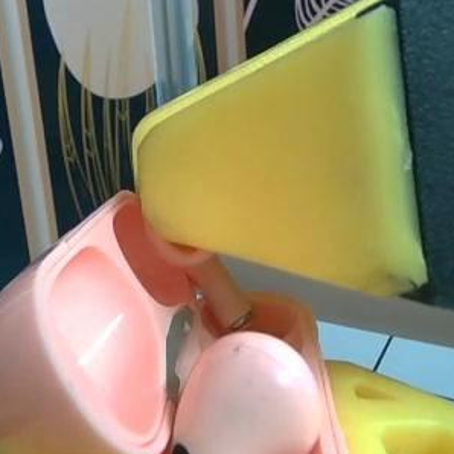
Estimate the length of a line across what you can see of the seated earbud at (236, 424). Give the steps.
True span ≈ 1.8 cm
Edges: (179, 407), (313, 447)
Span in pixels = √((313 - 179)² + (447 - 407)²) = 140 px
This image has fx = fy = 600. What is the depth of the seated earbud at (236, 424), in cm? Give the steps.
Distance = focal length · true span / span in pixels = 600 · 1.8 / 140 = 7.7 cm
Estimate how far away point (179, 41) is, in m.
0.801
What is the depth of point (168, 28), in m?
0.795
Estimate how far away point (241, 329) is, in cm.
10.2
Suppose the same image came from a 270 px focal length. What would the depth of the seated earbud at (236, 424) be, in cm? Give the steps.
Distance = focal length · true span / span in pixels = 270 · 1.8 / 140 = 3.5 cm
